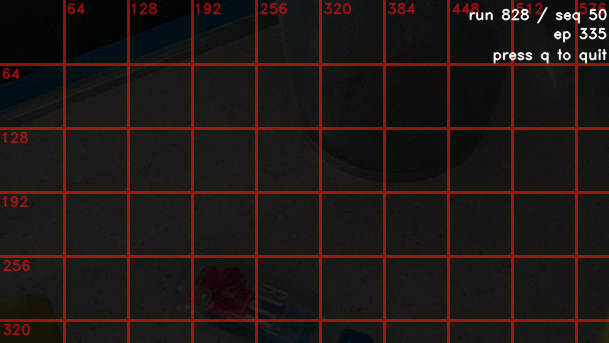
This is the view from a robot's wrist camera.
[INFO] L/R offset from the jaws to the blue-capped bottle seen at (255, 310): 5 cm left.
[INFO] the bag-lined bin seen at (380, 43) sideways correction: 4 cm right.
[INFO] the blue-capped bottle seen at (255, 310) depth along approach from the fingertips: 24 cm.
